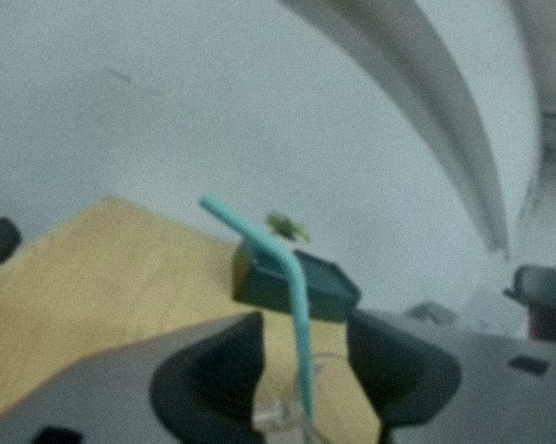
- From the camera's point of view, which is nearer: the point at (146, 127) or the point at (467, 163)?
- the point at (146, 127)
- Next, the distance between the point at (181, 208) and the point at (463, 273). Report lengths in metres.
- 1.861 m
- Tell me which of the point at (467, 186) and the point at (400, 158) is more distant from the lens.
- the point at (467, 186)
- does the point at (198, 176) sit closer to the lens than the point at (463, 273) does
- yes
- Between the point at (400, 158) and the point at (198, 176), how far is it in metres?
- 0.614 m
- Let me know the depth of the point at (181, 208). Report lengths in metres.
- 0.440 m
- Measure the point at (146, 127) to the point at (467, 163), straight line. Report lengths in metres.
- 1.270 m
